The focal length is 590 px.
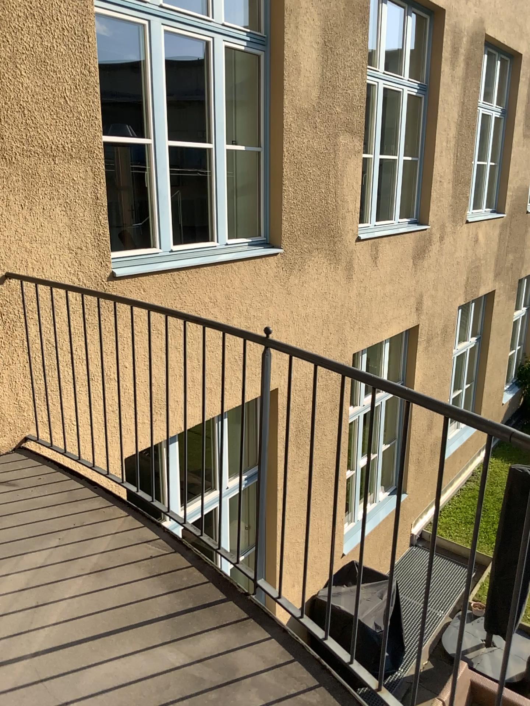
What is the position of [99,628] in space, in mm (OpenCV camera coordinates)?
(-594, 990, 2090)

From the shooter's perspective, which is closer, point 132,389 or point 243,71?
point 132,389

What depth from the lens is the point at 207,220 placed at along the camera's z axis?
179 inches

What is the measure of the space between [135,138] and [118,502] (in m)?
2.47

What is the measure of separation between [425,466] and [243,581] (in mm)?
1106

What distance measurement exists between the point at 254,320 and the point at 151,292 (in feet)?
3.33

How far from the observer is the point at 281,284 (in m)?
4.91

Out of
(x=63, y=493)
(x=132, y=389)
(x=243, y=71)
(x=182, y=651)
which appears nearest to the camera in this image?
(x=182, y=651)

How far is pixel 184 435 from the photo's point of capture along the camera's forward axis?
7.84 feet

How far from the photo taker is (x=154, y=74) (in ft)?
12.9

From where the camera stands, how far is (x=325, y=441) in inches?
73.5

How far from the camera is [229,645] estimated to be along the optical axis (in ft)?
6.58

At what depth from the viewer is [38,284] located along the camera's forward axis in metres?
3.37

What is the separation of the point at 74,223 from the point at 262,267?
176cm

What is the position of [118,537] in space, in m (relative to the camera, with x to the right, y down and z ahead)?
(-0.65, 0.83, 2.60)

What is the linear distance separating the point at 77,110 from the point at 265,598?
2.80 metres

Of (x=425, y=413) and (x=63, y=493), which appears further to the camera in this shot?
(x=63, y=493)

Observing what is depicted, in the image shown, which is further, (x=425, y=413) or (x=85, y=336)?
(x=85, y=336)

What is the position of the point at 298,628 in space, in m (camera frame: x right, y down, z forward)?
(0.11, 0.97, 2.04)

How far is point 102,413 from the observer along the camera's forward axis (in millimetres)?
3902

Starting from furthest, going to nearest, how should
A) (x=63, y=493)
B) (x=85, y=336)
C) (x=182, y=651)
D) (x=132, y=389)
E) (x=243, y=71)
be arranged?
1. (x=243, y=71)
2. (x=132, y=389)
3. (x=85, y=336)
4. (x=63, y=493)
5. (x=182, y=651)

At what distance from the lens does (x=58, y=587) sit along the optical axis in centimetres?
229

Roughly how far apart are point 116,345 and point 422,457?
9.01 ft
